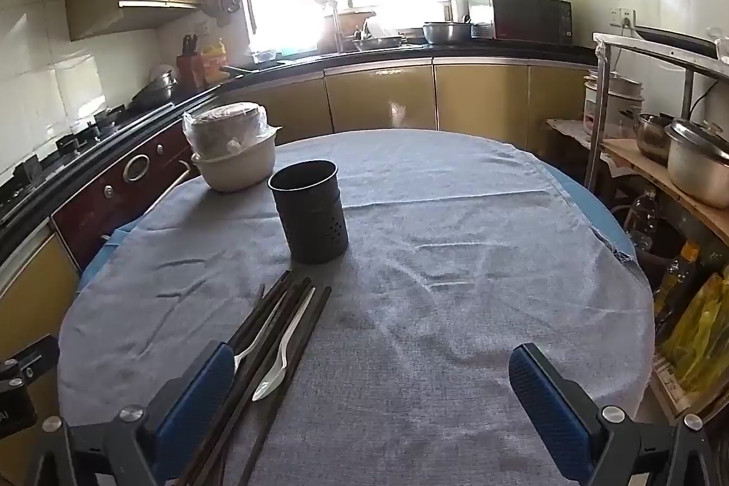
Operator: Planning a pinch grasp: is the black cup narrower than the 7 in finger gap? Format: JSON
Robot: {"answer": true}
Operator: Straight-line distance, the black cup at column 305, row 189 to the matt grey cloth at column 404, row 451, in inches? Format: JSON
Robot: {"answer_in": 10.2}
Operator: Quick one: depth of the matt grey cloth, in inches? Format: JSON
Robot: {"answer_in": 8.1}
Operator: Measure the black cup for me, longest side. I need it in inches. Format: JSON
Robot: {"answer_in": 5.0}
